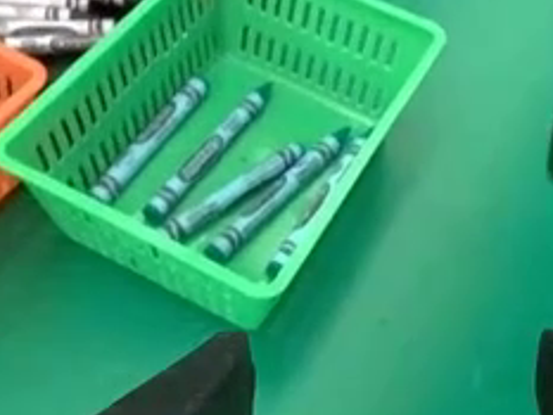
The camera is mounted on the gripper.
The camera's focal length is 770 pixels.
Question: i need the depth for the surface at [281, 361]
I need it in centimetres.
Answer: The camera is 29.3 centimetres from the surface at [281, 361].

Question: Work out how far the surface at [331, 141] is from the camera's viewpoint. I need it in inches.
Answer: 13.6 inches, roughly.

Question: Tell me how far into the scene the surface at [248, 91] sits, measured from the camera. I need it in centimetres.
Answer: It's roughly 37.3 centimetres from the lens.

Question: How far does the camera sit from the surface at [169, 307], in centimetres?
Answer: Roughly 30.4 centimetres from the viewpoint.

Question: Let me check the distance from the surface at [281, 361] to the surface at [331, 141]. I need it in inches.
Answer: I get 4.2 inches.

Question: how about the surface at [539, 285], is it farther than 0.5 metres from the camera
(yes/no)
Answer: no

